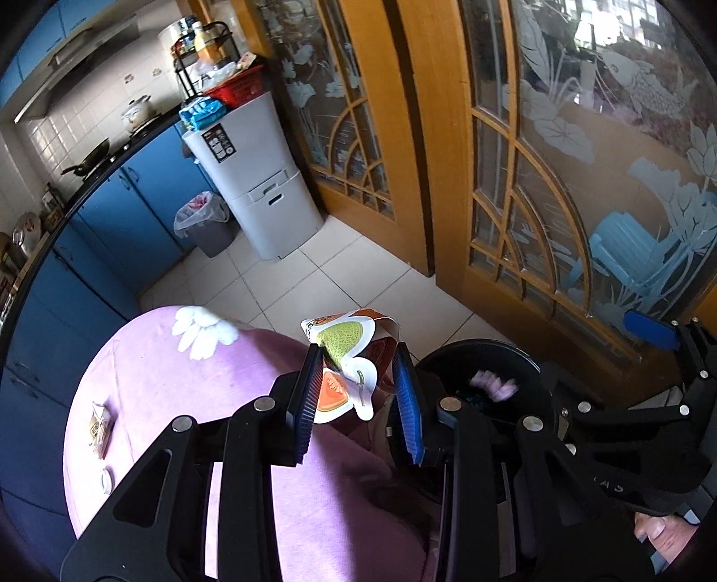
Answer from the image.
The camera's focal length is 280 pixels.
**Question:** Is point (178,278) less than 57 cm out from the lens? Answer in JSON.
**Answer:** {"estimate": false}

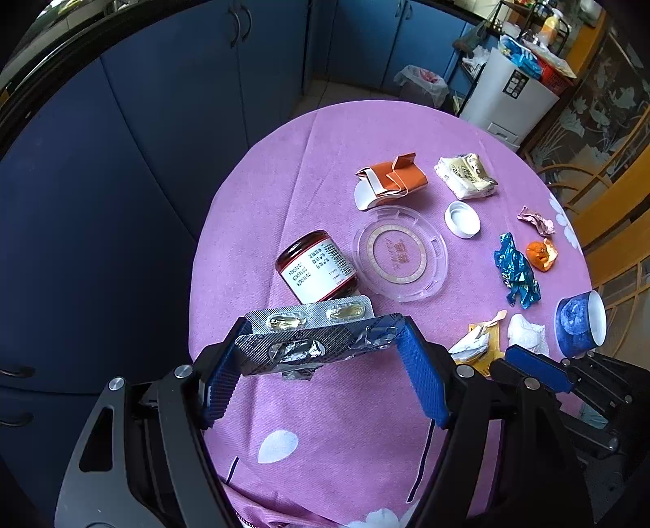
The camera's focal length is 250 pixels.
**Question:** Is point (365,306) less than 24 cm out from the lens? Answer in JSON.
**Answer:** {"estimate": true}

